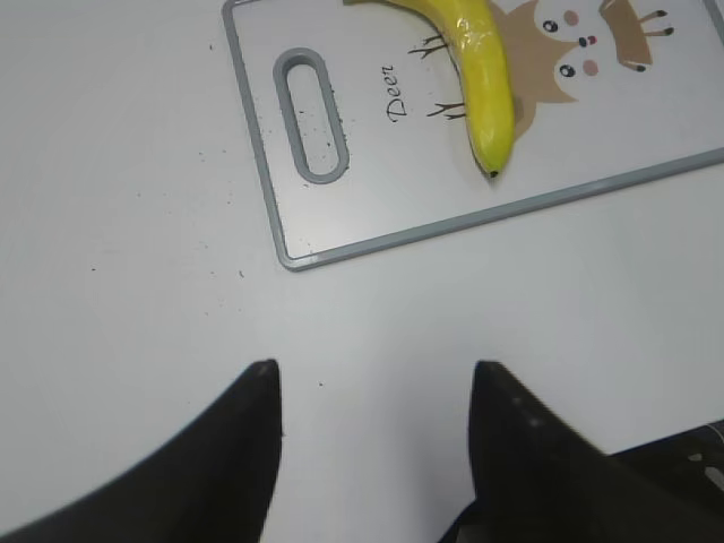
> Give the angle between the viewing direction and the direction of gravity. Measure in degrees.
9 degrees.
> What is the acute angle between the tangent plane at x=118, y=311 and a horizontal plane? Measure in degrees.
0 degrees.
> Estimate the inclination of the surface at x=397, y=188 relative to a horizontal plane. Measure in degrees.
0 degrees.
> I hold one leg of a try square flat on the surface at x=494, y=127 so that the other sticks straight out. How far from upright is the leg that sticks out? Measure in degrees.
9 degrees.
